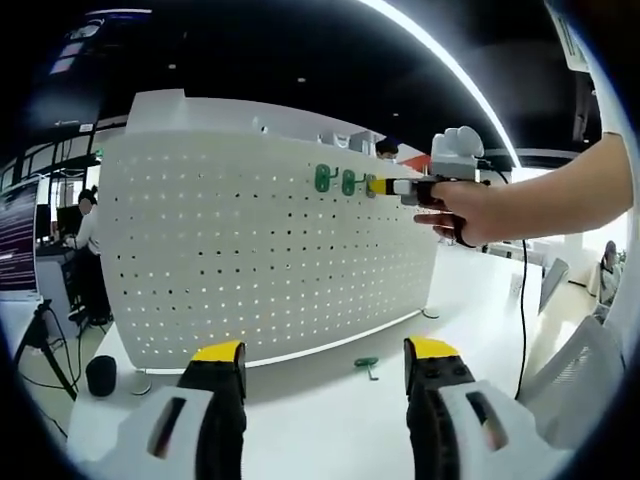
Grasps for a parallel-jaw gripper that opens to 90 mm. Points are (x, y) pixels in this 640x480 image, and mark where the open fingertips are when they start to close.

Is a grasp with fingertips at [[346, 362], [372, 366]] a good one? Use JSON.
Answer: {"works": false, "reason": "finger_hits_object"}

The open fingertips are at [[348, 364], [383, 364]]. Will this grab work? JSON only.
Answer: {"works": true}

